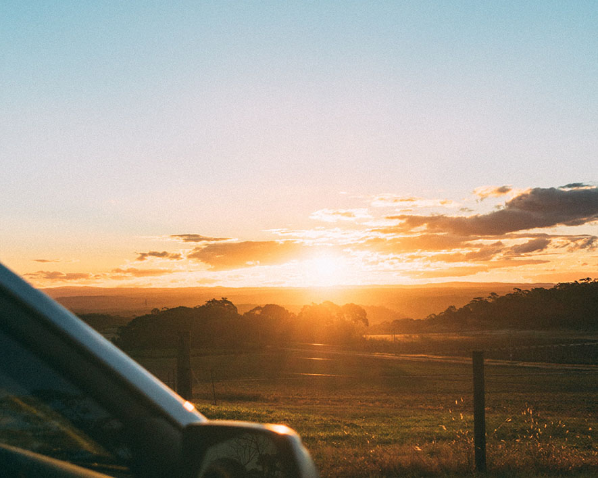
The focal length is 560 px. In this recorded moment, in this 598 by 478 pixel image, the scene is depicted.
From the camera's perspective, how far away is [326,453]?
28.6 feet

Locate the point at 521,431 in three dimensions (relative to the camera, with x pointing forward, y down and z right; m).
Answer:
(12.14, 4.17, 4.82)

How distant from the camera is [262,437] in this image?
109 cm

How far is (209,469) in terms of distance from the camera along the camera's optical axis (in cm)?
111

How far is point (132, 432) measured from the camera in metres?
1.09

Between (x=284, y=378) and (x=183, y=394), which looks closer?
(x=183, y=394)

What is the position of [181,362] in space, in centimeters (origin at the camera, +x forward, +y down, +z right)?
(1062, 234, -223)

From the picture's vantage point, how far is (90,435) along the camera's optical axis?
1.11 meters

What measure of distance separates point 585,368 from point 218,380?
120 ft

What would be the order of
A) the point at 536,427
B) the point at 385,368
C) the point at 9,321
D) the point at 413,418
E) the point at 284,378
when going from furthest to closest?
the point at 385,368 > the point at 284,378 > the point at 413,418 > the point at 536,427 > the point at 9,321

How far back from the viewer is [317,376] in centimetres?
5012

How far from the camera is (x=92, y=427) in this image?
1.11 m

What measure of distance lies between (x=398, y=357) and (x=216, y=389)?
146ft

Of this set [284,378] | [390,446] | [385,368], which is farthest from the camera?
[385,368]

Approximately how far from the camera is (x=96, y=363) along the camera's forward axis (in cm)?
106

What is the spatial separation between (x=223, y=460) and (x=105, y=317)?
61.1 meters

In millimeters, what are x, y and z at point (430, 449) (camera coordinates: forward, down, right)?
(8805, 3303, 2071)

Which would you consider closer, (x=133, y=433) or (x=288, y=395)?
(x=133, y=433)

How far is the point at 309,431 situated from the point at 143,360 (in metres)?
51.1

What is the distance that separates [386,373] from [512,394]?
68.3 ft

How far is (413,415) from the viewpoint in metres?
19.2

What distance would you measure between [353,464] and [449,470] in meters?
1.30

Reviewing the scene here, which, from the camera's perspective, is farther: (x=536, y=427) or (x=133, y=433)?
(x=536, y=427)
